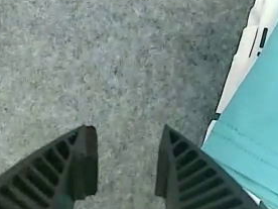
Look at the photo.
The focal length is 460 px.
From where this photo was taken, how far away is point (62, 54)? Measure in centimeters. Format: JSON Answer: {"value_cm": 25.8}
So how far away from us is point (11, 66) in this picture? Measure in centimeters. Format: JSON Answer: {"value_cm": 25.3}
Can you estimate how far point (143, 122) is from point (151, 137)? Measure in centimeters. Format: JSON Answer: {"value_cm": 1.0}
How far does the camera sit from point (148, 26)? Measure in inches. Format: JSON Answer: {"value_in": 10.6}
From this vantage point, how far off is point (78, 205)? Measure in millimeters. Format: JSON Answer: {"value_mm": 266}
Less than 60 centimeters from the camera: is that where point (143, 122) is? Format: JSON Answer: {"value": true}
